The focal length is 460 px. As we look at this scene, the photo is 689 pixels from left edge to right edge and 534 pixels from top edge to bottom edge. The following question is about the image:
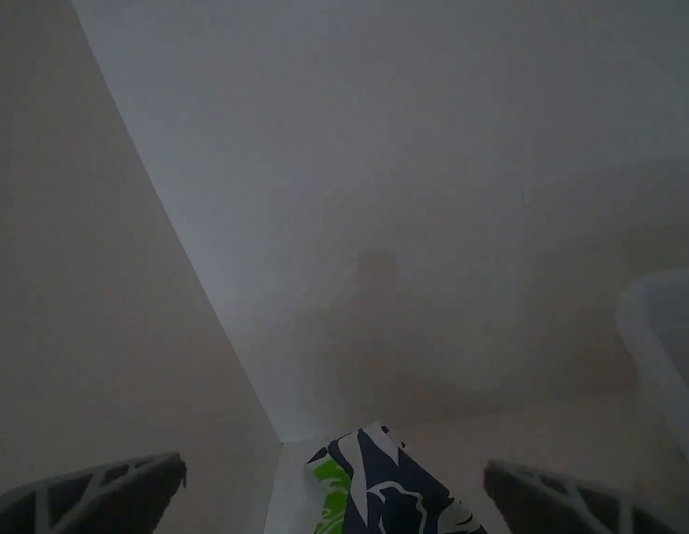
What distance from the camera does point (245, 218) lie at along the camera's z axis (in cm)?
42.7

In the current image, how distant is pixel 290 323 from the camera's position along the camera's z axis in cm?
48.0

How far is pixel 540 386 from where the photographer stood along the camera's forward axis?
0.505 m

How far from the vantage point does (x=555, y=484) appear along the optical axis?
3.08 inches

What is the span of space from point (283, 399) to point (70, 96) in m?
0.377

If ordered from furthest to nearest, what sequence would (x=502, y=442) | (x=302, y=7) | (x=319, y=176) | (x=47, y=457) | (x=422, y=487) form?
(x=502, y=442) > (x=319, y=176) > (x=302, y=7) > (x=422, y=487) > (x=47, y=457)

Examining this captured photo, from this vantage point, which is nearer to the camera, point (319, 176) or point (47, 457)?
point (47, 457)

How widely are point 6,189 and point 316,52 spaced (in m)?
0.240

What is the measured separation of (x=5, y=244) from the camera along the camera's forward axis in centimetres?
23.9

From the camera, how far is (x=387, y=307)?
0.466 metres

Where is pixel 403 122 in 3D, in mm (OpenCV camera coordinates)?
(49, -119, 384)

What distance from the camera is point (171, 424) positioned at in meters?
0.353

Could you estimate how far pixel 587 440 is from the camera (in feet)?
1.499

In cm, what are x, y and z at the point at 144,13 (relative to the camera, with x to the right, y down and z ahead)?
(-15.4, -20.1, 34.9)

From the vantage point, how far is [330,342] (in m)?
0.489

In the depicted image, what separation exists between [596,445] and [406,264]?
281 mm

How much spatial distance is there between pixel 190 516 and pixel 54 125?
317 mm

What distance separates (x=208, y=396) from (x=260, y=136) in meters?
0.243

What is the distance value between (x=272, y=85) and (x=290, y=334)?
245 millimetres

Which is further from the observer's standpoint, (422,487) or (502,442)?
(502,442)

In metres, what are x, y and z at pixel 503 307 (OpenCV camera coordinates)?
(0.163, 0.038, 0.459)

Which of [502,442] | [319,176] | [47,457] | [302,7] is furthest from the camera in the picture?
[502,442]

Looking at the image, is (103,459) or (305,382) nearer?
(103,459)
